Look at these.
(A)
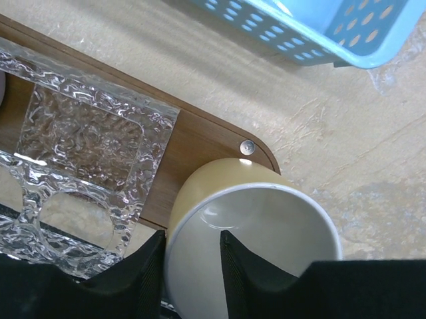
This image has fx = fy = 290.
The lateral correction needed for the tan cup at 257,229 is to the right.
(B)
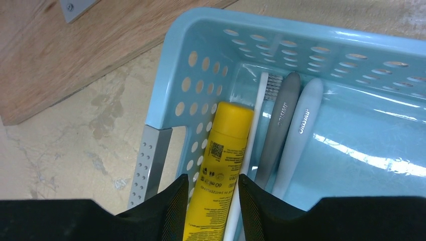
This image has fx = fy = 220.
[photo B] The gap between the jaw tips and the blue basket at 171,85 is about 0.068 m.
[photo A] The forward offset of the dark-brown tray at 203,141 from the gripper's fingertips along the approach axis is 0.088 m.
